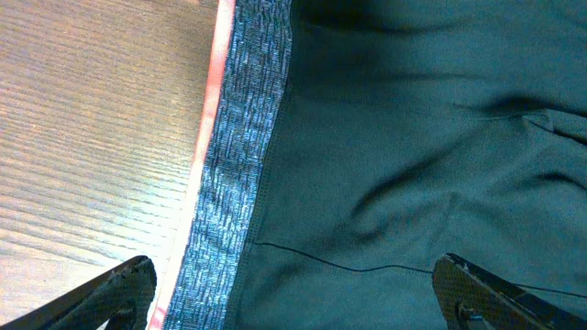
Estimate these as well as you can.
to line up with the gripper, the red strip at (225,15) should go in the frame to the right.
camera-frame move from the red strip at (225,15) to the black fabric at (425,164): 14 cm to the right, 9 cm down and 3 cm forward
